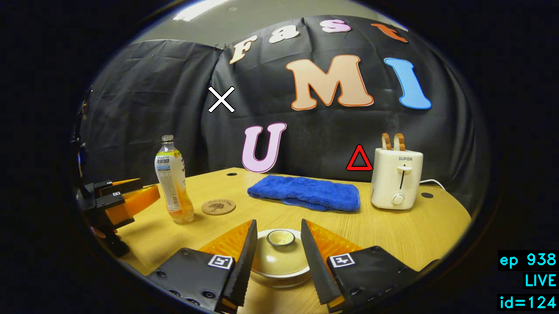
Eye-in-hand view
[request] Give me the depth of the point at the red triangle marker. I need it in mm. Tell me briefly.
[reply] Around 543 mm.
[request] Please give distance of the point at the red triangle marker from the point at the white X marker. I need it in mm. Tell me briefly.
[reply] About 1061 mm.
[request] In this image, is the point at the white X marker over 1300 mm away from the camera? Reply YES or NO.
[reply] NO
